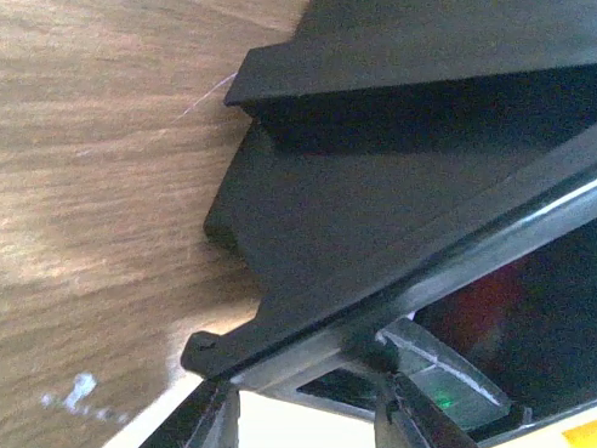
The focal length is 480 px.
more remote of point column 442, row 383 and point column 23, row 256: point column 442, row 383
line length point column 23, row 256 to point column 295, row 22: 8 centimeters
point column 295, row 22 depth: 12 centimeters
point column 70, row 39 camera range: 8 centimeters
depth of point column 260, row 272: 9 centimeters
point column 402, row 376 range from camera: 9 centimeters
